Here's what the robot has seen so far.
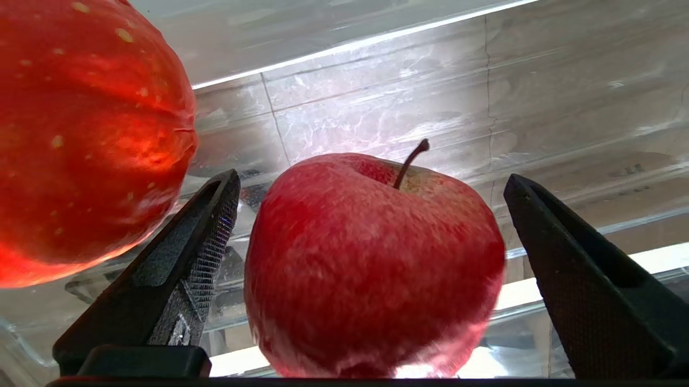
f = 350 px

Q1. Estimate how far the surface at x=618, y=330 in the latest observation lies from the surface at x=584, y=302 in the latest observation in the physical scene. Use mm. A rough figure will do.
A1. 10

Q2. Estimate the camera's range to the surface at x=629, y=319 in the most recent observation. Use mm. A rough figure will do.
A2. 68

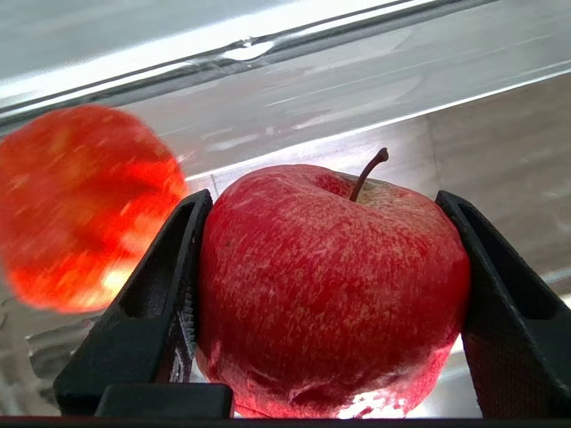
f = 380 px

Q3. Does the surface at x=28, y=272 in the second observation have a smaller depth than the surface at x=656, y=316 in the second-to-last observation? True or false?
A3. False.

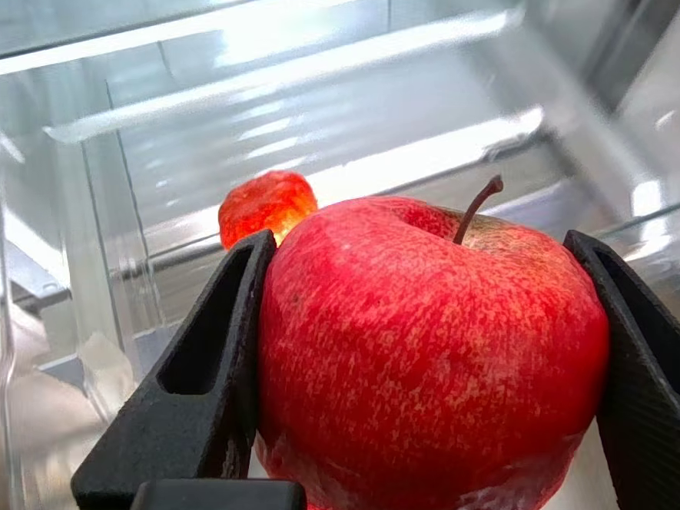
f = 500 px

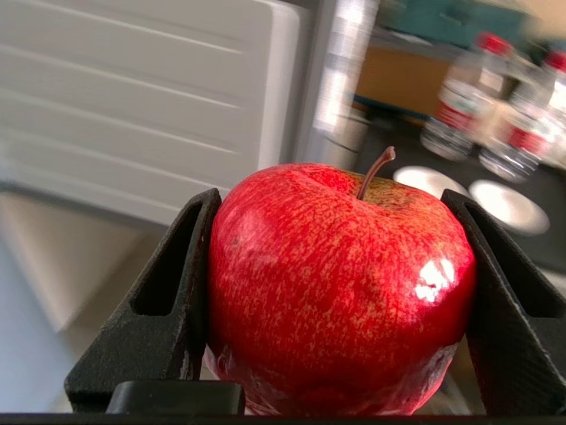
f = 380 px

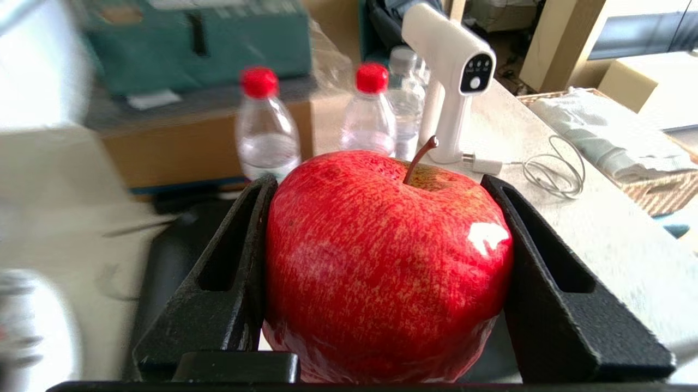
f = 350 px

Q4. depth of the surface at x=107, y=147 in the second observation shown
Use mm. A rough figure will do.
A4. 146

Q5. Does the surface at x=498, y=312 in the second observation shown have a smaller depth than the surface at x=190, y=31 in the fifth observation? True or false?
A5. True.

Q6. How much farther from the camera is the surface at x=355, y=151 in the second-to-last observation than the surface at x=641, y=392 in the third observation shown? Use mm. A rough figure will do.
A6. 613

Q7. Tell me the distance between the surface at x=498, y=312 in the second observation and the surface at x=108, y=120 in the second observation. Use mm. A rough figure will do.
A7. 145

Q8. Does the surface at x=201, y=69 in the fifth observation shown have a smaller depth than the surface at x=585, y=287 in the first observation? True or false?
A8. False.

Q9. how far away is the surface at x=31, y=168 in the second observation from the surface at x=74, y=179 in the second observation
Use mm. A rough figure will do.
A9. 17

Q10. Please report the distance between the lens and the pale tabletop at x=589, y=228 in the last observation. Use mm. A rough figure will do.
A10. 487

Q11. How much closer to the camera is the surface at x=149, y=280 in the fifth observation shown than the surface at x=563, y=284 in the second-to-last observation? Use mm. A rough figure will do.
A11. 84

